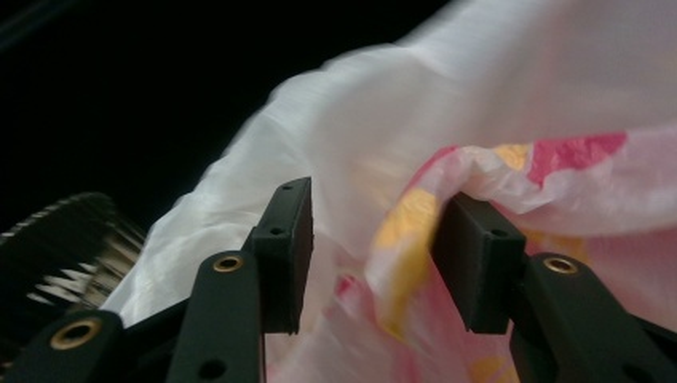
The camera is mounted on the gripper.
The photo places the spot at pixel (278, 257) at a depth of 8.0 cm.
